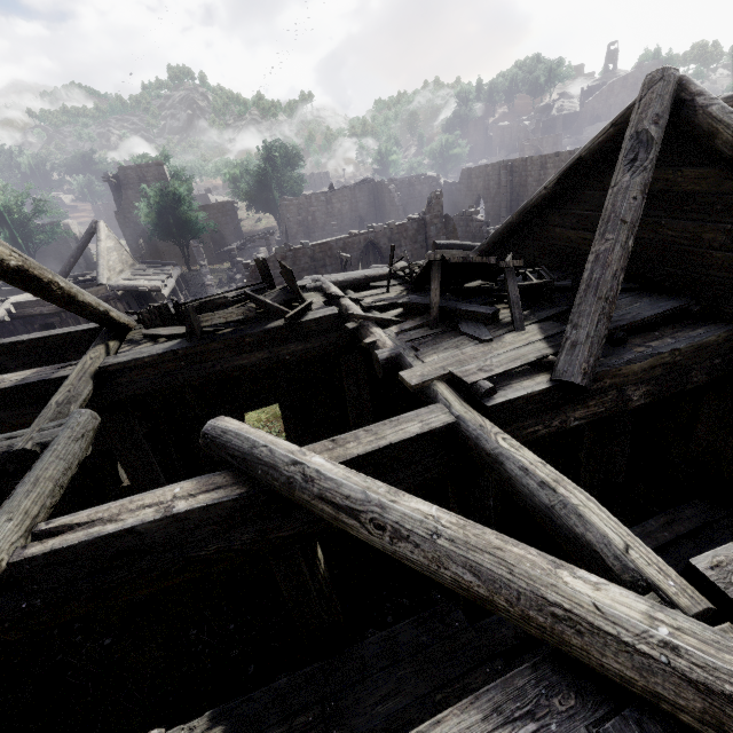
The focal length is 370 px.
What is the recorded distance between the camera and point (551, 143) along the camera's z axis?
5731 centimetres

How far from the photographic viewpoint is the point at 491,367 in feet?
15.3

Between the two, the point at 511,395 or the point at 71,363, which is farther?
the point at 71,363

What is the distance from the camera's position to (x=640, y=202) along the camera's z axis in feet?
15.2

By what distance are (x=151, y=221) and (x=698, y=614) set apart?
37.2m

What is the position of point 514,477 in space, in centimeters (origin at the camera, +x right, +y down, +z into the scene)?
(132, 98, 326)

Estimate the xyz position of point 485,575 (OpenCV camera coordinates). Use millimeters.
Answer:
(702, 1238, 2170)

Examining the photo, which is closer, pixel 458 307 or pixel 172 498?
pixel 172 498

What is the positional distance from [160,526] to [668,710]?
3.66 meters

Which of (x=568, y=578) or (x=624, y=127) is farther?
(x=624, y=127)

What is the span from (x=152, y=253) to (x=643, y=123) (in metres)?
49.8

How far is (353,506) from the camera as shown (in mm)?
2750

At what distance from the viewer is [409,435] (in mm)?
3910

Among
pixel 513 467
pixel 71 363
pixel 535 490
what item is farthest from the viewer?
pixel 71 363

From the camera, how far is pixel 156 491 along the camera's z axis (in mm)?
3561

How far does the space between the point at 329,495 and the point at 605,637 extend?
6.09 ft

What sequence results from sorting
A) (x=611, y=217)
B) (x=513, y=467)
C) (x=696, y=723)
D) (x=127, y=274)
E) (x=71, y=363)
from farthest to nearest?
(x=127, y=274) > (x=71, y=363) > (x=611, y=217) > (x=513, y=467) > (x=696, y=723)

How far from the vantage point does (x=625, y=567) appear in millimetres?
2412

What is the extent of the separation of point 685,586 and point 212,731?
5.16m

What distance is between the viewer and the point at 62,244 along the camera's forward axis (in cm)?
3597

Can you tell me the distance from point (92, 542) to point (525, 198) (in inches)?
1551

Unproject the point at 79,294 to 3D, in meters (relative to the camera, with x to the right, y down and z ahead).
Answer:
(-4.73, -1.18, 6.05)

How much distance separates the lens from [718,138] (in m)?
4.73
